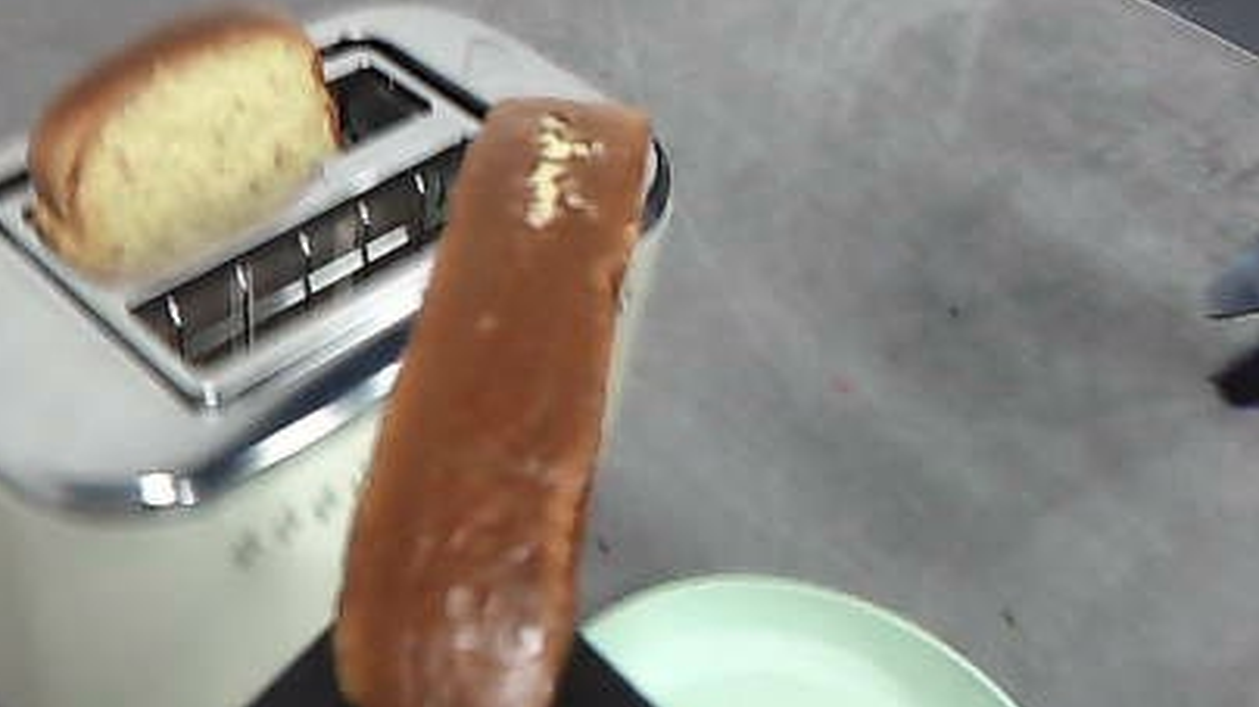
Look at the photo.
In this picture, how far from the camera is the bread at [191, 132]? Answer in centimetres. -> 42.4
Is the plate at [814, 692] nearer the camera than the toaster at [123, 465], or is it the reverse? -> toaster
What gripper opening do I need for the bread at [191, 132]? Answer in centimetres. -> 6.1
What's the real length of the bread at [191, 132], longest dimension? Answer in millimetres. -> 103
